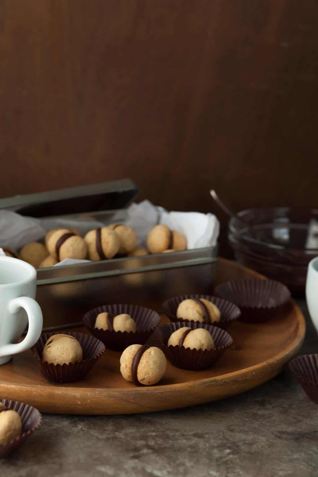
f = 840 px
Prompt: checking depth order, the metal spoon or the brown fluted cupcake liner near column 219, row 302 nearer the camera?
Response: the brown fluted cupcake liner

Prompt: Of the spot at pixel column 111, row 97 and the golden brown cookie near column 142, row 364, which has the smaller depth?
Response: the golden brown cookie near column 142, row 364

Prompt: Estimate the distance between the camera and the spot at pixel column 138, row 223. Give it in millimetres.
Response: 720 millimetres

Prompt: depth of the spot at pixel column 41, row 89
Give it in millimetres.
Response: 722 millimetres

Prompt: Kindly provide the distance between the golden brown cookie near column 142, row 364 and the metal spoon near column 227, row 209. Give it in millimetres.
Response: 248 millimetres

